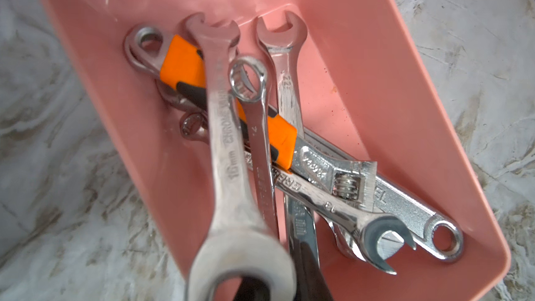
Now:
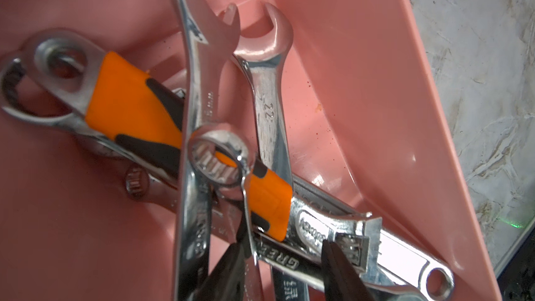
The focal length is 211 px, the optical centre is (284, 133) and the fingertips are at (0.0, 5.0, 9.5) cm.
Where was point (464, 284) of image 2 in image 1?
[474, 242]
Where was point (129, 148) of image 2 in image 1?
[184, 93]
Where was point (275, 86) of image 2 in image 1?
[292, 65]
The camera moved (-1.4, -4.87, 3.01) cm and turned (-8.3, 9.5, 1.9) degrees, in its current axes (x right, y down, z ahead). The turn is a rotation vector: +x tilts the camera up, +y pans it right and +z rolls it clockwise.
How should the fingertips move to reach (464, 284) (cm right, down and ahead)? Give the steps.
Match in image 1: (474, 242)
Lens distortion: small
Without the rotation = (474, 242) rotated by (8.3, -9.5, -1.9) degrees = (413, 191)
Shift in y = 191 - 284 = -93 px
Pixels from centre = 191 - 133 = 58 px
Depth = (focal length · move down - pixels from centre · move ahead) / shift = (211 · (-4.87) - 58 · 3.01) / (-93) = (-1027.57 - 174.58) / (-93) = -1202.15 / (-93) = 12.9 cm
Right of the camera ≈ 11.1 cm
Down from the camera ≈ 8.7 cm
From the fingertips = (right, down, depth) - fingertips = (11.1, 8.7, 12.9) - (0.0, 5.0, 9.5) = (11.1, 3.7, 3.4) cm
Would the fingertips close on that exact spot? no
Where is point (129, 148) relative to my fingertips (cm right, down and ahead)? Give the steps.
Match in image 1: (184, 93)
Lens distortion: small
Without the rotation = (184, 93) rotated by (8.3, -9.5, -1.9) degrees = (130, 59)
Shift in y = 59 - 148 = -89 px
Pixels from centre = 59 - 133 = -74 px
Depth = (focal length · move down - pixels from centre · move ahead) / shift = (211 · (-4.87) - (-74) · 3.01) / (-89) = (-1027.57 - (-222.74)) / (-89) = -804.83 / (-89) = 9.0 cm
Right of the camera = (x - centre x) · depth / focal length = (129 - 284) · 9.0 / 211 = -6.6 cm
Down from the camera = (y - centre y) · depth / focal length = (148 - 133) · 9.0 / 211 = 0.6 cm
From the fingertips = (right, down, depth) - fingertips = (-6.6, 0.6, 9.0) - (0.0, 5.0, 9.5) = (-6.6, -4.4, -0.5) cm
Would the fingertips close on that exact spot? no
